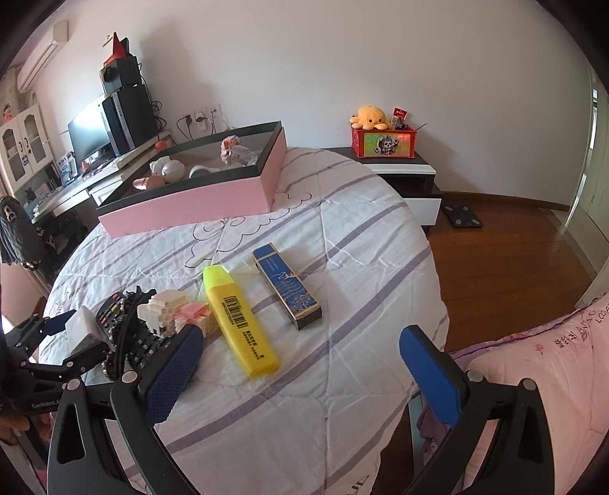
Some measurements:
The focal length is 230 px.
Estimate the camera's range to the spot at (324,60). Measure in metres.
0.906
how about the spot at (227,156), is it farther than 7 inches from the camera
Yes
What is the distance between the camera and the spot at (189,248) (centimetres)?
23.8
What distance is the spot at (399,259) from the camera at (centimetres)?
18.5
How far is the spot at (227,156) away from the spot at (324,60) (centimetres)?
108.1
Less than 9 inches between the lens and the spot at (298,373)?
Yes
